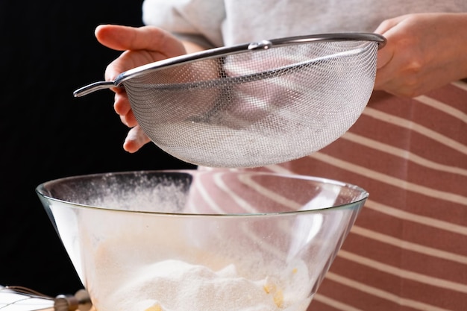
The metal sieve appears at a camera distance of 27.6 inches.
